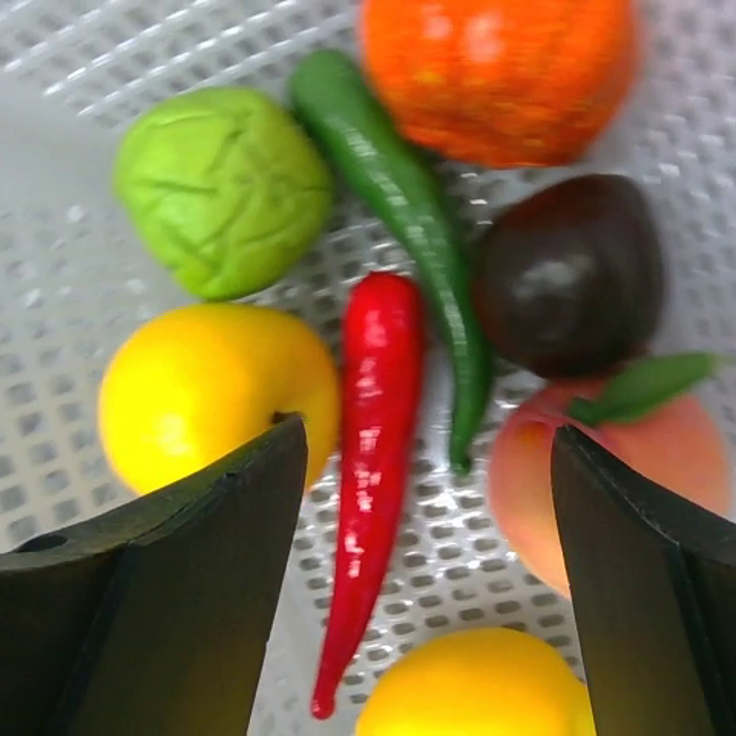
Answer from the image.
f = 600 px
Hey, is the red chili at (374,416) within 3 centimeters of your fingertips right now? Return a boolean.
false
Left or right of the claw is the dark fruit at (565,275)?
right
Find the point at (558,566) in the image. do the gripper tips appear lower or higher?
higher
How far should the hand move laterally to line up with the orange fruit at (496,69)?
right 1.7 centimeters
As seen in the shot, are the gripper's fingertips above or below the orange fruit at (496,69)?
below
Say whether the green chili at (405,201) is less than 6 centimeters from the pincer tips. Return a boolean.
false
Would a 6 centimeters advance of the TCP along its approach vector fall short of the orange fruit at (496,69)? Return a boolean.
true
